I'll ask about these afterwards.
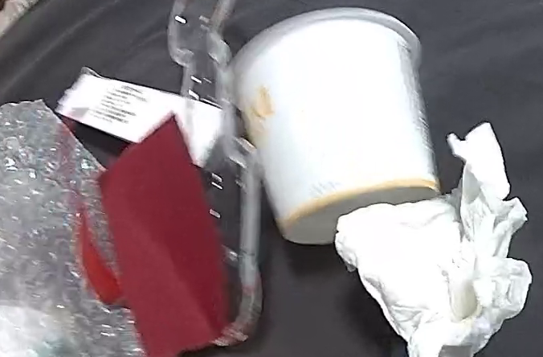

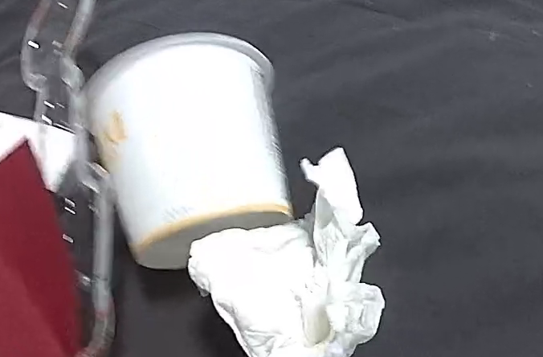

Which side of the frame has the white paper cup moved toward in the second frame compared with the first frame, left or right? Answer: left
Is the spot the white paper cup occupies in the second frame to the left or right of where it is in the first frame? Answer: left
